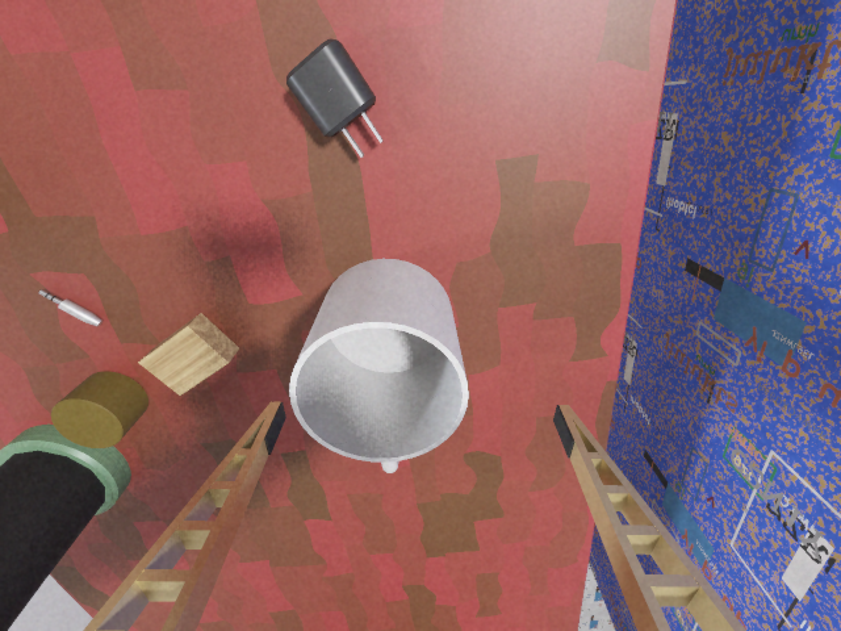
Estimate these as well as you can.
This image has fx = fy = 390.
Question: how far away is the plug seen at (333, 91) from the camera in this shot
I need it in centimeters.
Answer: The plug seen at (333, 91) sits about 18.2 centimetres away.

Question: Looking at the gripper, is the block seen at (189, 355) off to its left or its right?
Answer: That's left.

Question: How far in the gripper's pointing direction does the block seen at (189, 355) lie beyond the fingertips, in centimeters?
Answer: That'd be 9.2 centimetres.

